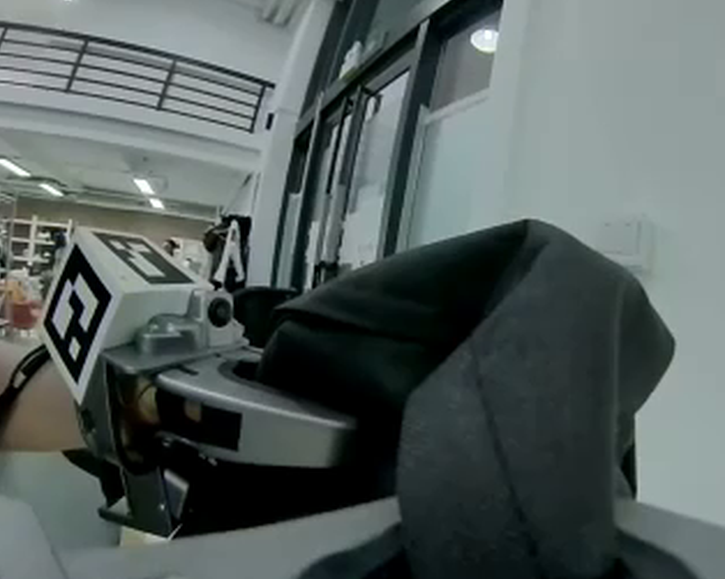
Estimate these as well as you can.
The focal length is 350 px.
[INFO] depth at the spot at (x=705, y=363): 0.31 meters
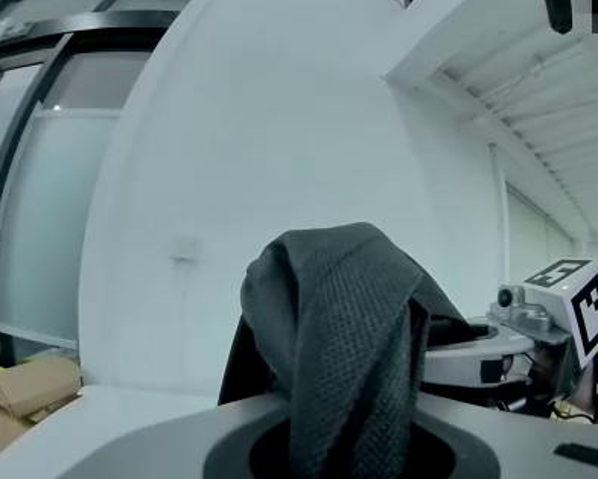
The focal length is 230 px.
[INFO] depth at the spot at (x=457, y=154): 1.33 meters
